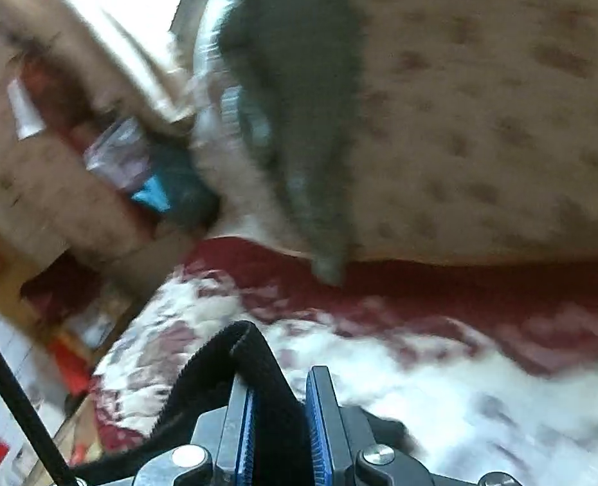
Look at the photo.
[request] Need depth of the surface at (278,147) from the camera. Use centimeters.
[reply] 61.4 centimeters
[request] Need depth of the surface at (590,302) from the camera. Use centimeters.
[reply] 25.1 centimeters
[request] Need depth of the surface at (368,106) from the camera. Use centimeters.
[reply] 47.7 centimeters
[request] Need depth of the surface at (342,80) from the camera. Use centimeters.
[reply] 47.9 centimeters
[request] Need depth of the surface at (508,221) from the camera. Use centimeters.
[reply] 35.2 centimeters
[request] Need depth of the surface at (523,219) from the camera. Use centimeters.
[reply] 33.7 centimeters
